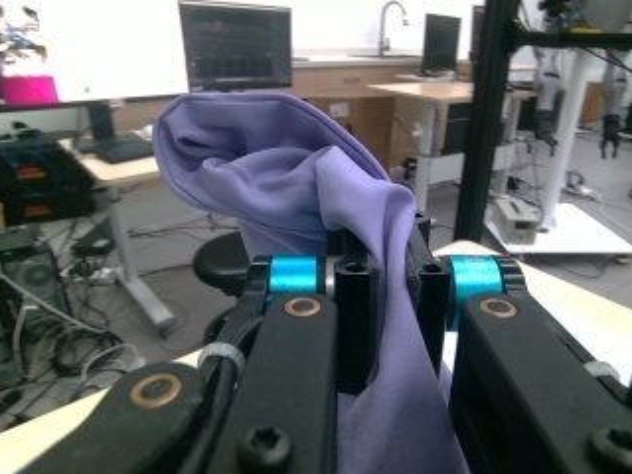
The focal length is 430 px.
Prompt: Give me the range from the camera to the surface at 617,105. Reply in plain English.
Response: The surface at 617,105 sits 2.029 metres from the camera.

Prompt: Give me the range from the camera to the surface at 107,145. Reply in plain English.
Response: The surface at 107,145 sits 1.538 metres from the camera.

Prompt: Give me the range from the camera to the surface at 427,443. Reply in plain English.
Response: The surface at 427,443 sits 0.080 metres from the camera.

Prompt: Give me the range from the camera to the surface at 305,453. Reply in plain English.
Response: The surface at 305,453 sits 0.047 metres from the camera.

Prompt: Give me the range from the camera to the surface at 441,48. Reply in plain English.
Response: The surface at 441,48 sits 2.917 metres from the camera.

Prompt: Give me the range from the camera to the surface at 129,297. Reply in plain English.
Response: The surface at 129,297 sits 1.830 metres from the camera.

